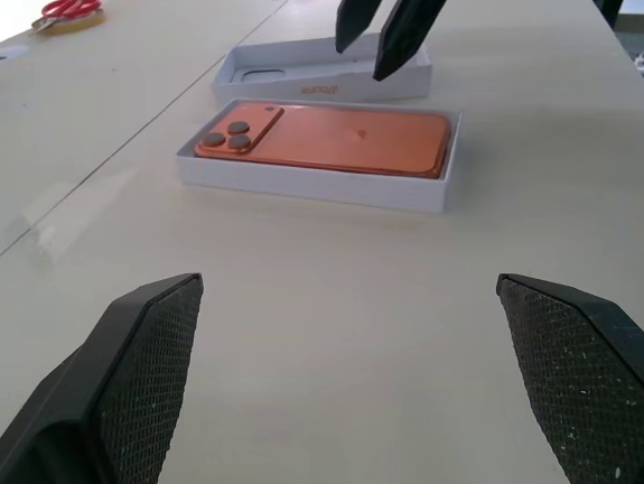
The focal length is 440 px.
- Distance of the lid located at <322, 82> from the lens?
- Roughly 37 centimeters.
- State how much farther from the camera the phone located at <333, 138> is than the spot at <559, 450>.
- Roughly 20 centimeters.
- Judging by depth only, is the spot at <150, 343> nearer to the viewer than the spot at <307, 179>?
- Yes.
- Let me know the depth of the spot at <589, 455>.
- Roughly 7 centimeters.
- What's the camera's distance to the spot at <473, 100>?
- Roughly 35 centimeters.
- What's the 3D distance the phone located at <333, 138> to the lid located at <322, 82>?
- Roughly 11 centimeters.
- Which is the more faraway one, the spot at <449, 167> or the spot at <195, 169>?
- The spot at <195, 169>.
